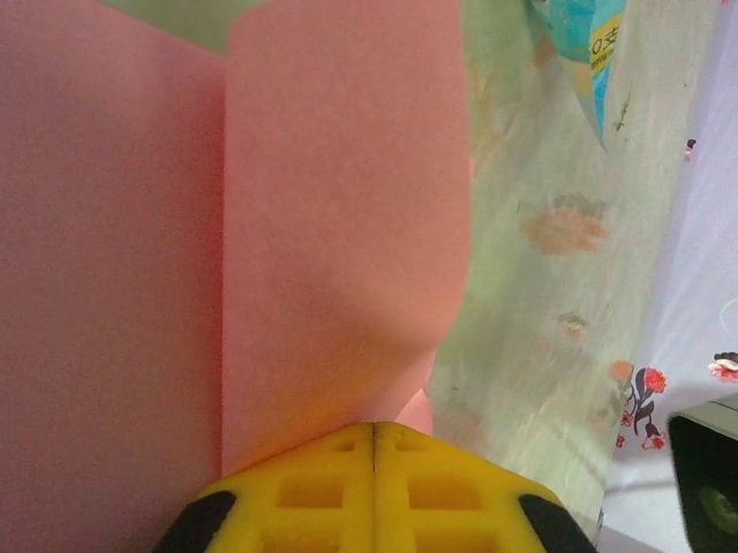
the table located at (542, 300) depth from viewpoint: 7.3 inches.
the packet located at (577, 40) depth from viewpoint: 4.4 inches.
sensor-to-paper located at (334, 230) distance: 2.8 inches.
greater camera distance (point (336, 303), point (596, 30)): Point (596, 30).
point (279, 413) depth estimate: 2.9 inches.
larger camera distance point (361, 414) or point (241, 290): Point (361, 414).
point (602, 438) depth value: 17.4 inches.
